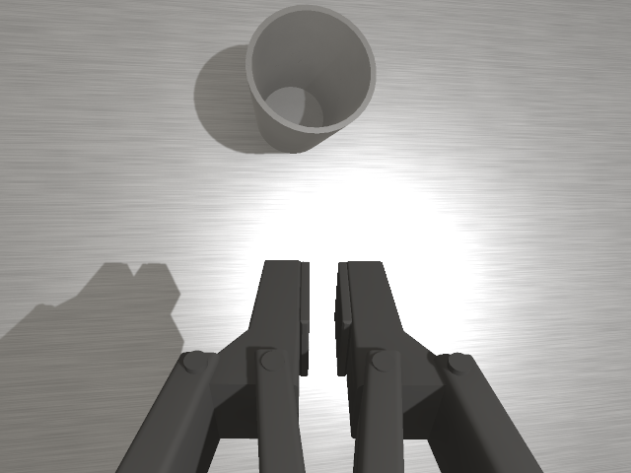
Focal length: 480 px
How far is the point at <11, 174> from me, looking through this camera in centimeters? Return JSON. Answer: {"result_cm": 28.3}
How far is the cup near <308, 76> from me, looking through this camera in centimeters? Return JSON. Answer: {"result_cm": 30.0}
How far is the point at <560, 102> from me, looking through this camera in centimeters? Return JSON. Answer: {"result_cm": 35.5}
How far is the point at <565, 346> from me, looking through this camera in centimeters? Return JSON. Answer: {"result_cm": 33.8}
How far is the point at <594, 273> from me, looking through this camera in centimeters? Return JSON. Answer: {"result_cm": 34.7}
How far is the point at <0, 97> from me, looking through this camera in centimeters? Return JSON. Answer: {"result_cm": 28.5}
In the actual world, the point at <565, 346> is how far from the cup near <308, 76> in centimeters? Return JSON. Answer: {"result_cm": 25.7}
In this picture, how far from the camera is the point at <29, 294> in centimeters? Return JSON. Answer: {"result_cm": 27.9}
